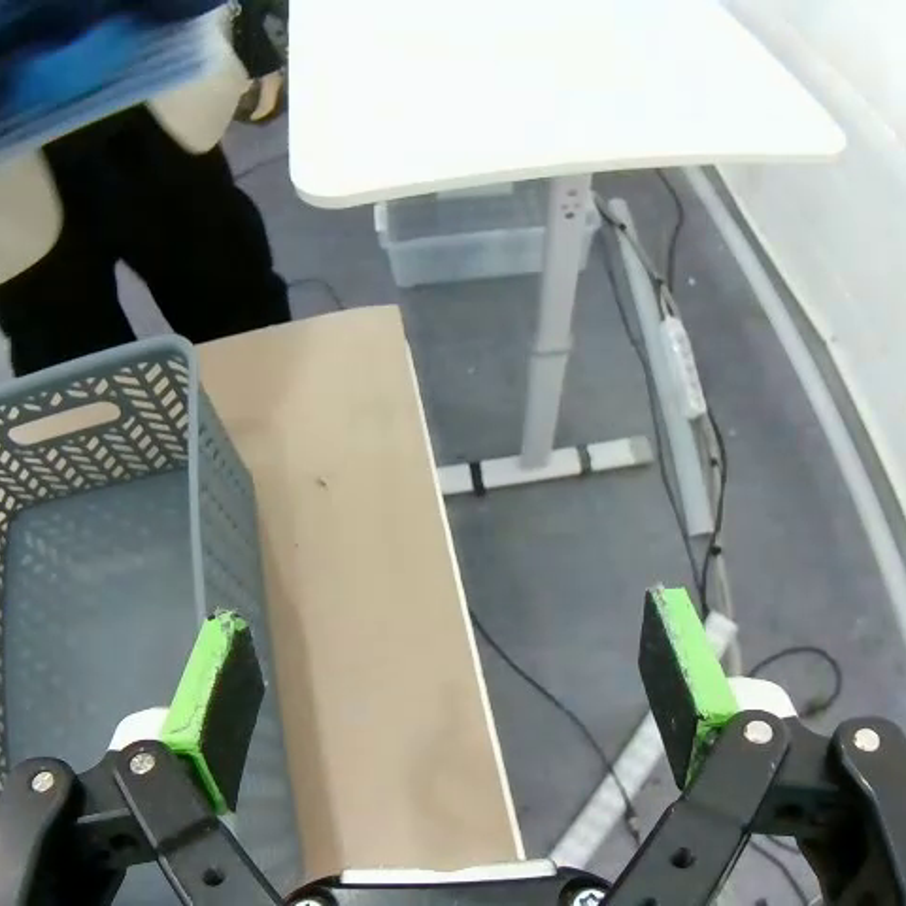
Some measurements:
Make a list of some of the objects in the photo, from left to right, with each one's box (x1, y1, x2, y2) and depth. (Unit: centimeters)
1. white table: [289, 0, 844, 493], 64.2 cm
2. clear plastic bin: [374, 181, 547, 289], 156.2 cm
3. white power strip: [661, 315, 708, 421], 152.2 cm

